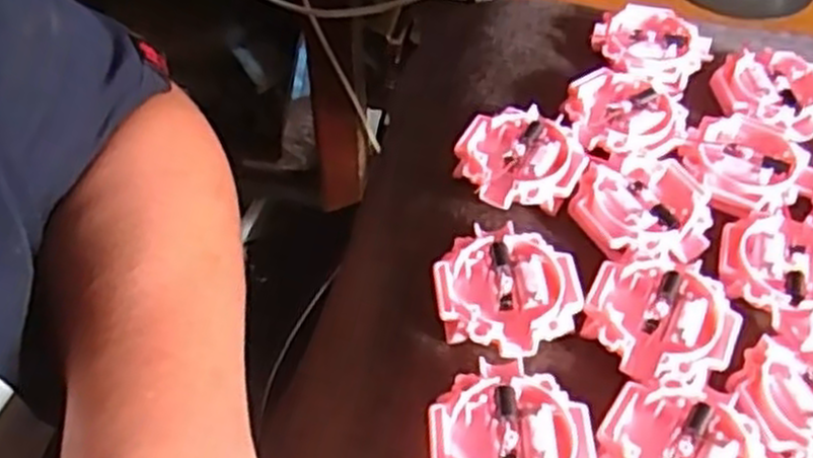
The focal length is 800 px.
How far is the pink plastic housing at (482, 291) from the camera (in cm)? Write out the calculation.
Edges: (434, 289), (582, 289)
True size ~ 5.6 cm
Size in the image = 582 - 434 = 148 px
Distance = focal length * true size / size in the image = 800 * 5.6 / 148 = 30.3 cm
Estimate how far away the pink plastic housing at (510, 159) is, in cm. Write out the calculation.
Edges: (456, 159), (588, 159)
True size ~ 5.7 cm
Size in the image = 588 - 456 = 132 px
Distance = focal length * true size / size in the image = 800 * 5.7 / 132 = 34.5 cm
